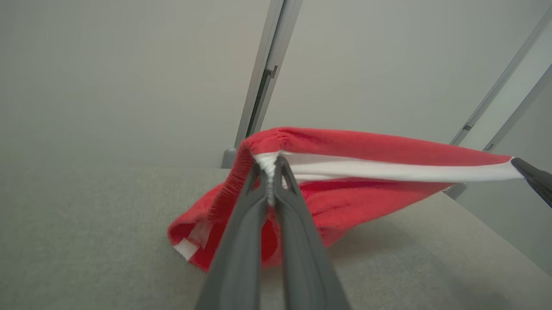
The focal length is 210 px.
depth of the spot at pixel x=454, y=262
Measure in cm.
34 cm

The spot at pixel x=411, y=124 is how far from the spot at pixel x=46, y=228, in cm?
96 cm

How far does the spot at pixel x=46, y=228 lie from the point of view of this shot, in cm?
21 cm

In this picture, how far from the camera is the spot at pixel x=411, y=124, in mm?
780 mm

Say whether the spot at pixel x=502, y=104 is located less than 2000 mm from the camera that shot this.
yes

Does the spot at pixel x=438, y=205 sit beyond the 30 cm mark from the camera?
yes

